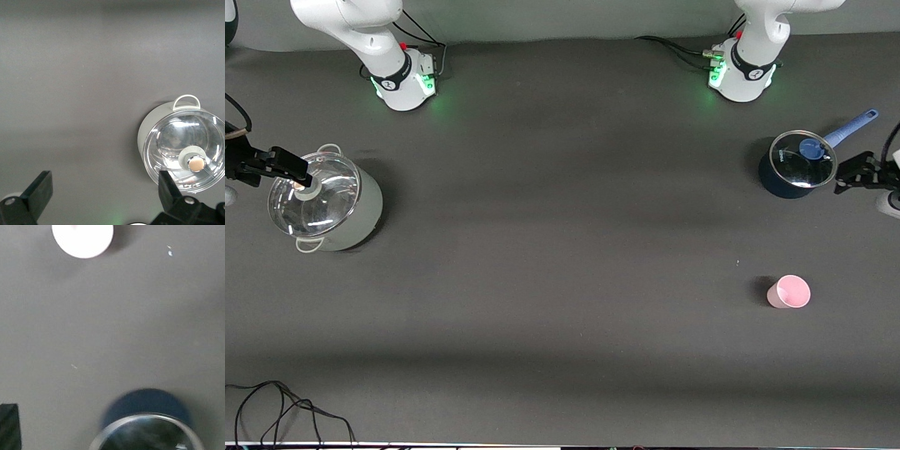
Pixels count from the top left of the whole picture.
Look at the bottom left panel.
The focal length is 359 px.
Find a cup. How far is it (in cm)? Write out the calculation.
Pixel: (82, 226)
Opposite edges: (52, 227), (112, 227)
Apparent size = 112 - 52 = 60 px
Physical size ~ 7.8 cm
Distance = focal length * physical size / apparent size = 359 * 7.8 / 60 = 46.7 cm
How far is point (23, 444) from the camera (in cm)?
61.1
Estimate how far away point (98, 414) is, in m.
0.604
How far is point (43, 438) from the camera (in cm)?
61.1
